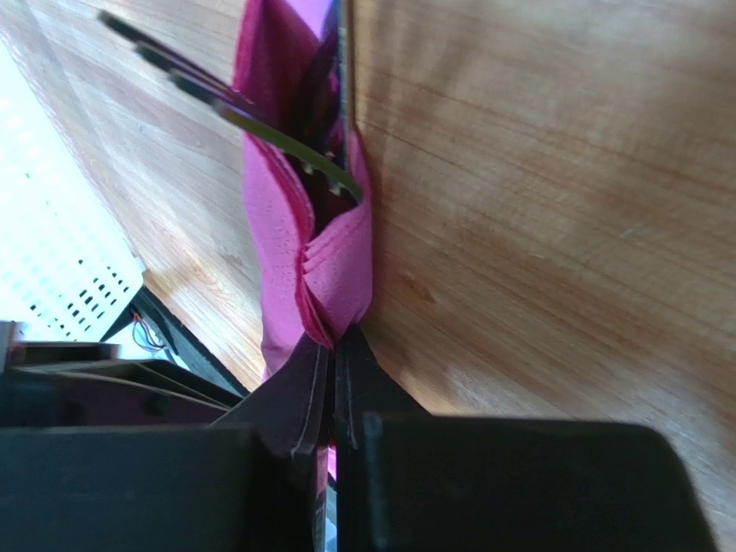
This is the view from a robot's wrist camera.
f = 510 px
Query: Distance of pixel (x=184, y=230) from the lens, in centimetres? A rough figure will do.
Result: around 23cm
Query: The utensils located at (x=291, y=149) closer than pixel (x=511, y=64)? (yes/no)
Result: no
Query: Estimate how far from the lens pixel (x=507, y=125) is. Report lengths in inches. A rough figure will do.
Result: around 3in
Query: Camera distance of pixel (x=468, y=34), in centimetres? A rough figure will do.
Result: around 6cm
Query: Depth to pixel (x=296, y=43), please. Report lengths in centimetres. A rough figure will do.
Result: around 9cm
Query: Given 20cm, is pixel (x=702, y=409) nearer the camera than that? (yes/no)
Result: yes
